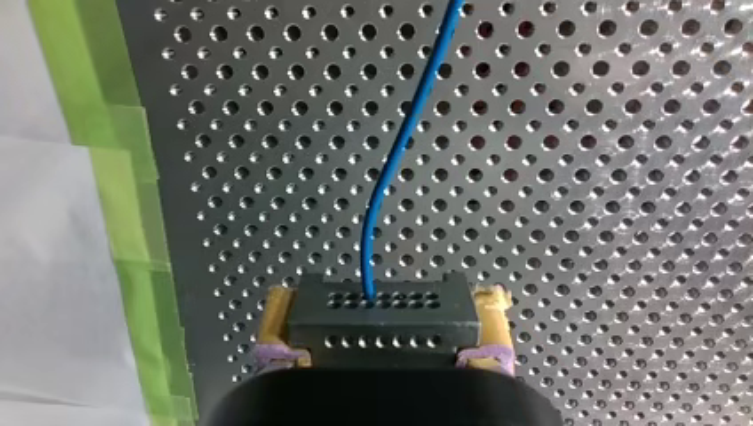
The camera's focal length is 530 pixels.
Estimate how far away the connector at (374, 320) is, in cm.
11.0
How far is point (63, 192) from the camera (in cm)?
34.5
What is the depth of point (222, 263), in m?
0.359
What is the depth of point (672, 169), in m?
0.301
